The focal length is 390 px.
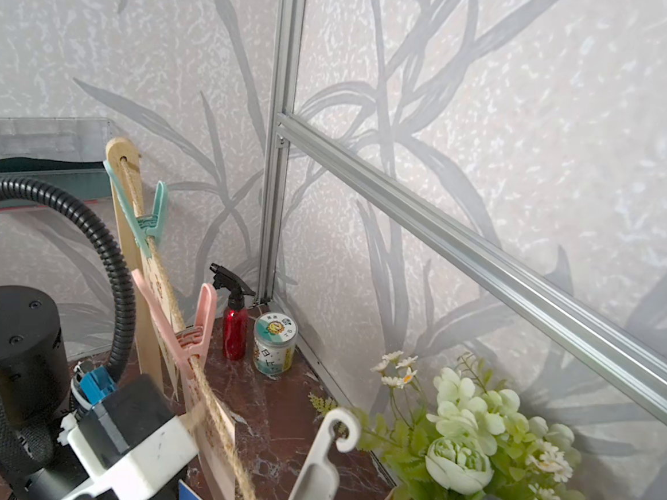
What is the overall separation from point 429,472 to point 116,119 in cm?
62.0

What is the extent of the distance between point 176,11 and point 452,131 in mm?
429

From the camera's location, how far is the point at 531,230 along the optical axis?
435 millimetres

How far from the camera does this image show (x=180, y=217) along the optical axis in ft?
2.399

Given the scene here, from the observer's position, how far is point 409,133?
1.773ft

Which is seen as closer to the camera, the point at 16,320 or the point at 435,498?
the point at 16,320

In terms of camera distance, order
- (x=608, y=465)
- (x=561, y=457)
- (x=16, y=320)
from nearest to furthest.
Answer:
1. (x=16, y=320)
2. (x=561, y=457)
3. (x=608, y=465)

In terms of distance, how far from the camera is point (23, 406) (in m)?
0.189

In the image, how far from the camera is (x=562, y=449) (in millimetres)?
377

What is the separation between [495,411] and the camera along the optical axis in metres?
0.360

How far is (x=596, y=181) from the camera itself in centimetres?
38.4

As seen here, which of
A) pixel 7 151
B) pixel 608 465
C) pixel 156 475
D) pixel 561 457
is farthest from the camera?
pixel 7 151

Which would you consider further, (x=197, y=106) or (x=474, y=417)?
(x=197, y=106)

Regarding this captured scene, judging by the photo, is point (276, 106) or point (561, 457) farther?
point (276, 106)

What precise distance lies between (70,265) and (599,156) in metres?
0.761

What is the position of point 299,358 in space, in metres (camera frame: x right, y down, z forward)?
(-0.074, 0.212, 0.783)

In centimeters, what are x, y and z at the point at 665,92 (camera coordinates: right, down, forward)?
(24.7, -10.8, 34.1)

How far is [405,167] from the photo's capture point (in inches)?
21.78

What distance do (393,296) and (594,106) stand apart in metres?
0.324

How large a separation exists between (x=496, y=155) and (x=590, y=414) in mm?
265

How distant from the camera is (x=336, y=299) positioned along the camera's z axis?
2.407 feet

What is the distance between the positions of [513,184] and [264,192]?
1.665ft

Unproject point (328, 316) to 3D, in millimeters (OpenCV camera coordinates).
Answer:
(-13, 126, 762)
